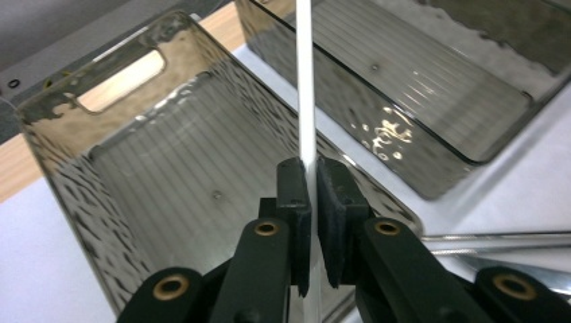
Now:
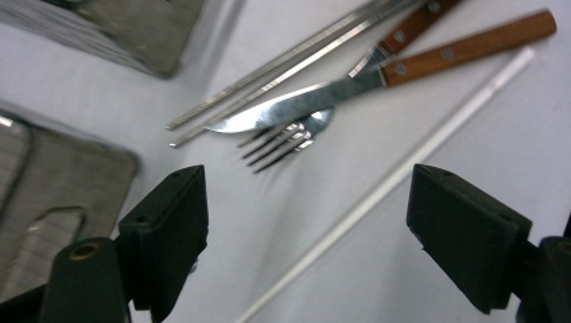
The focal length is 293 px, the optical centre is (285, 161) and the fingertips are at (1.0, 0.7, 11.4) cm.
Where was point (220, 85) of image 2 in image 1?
[469, 225]
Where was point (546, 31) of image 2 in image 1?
out of view
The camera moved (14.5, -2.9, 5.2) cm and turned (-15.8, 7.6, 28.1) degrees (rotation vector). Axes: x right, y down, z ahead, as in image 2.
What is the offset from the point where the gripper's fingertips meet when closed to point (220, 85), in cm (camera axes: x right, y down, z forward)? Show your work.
In image 1: (469, 225)
Lens distortion: small
Corrected for the turn = (469, 225) rotated by (15.8, -7.6, -28.1) degrees = (411, 65)
Shift in x = 411 - 220 = 191 px
Pixels from centre = 411 - 285 = 126 px
Depth = (focal length · move right - pixels from centre · move ahead) / shift = (293 · 14.5 - 126 · 5.2) / 191 = (4248.5 - 655.2) / 191 = 3593.3 / 191 = 18.8 cm
Right of the camera = (x - centre x) · depth / focal length = (220 - 285) · 18.8 / 293 = -4.2 cm
Down from the camera = (y - centre y) · depth / focal length = (85 - 161) · 18.8 / 293 = -4.9 cm
Offset = (right, down, depth) - fingertips = (-4.2, -4.9, 18.8) - (1.0, 0.7, 11.4) = (-5.2, -5.6, 7.4) cm
Would the fingertips close on that exact spot? no
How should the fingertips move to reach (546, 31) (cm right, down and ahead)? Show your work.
In image 1: out of view, so can't triangulate
Depth by eye ≈ 16.2 cm
Right of the camera = (x - centre x) · depth / focal length = (546 - 285) · 16.2 / 293 = 14.4 cm
Down from the camera = (y - centre y) · depth / focal length = (31 - 161) · 16.2 / 293 = -7.2 cm
Offset = (right, down, depth) - fingertips = (14.4, -7.2, 16.2) - (1.0, 0.7, 11.4) = (13.4, -7.9, 4.8) cm
Would the fingertips close on that exact spot? no
